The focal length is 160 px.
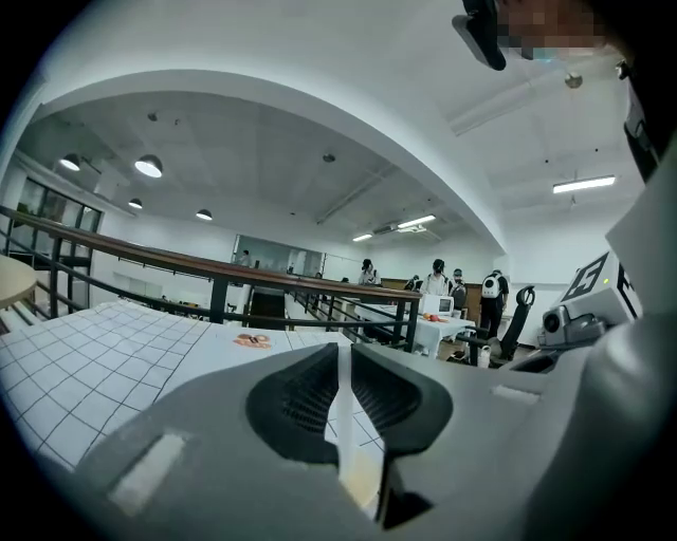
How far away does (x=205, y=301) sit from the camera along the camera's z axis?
4.522 meters

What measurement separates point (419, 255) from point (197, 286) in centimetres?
780.1

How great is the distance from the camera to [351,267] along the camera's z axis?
556.0 centimetres

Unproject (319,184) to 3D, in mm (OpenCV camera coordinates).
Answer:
(-574, -2262, 3942)

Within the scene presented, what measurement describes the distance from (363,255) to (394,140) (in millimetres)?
4883

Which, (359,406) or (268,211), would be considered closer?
(359,406)

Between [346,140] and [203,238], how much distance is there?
5.210m

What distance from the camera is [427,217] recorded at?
3.510m

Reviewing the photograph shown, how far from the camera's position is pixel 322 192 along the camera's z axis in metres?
4.337

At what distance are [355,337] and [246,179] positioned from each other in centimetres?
488.3

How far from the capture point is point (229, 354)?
345 millimetres

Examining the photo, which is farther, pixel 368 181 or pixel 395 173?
pixel 368 181

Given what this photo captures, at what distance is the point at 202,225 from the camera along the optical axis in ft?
13.978

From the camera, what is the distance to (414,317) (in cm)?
113.0

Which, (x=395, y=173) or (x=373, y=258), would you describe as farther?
(x=373, y=258)

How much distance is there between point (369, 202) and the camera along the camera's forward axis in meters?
4.292

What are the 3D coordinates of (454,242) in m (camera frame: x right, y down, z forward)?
(3.507, -0.828, 4.341)
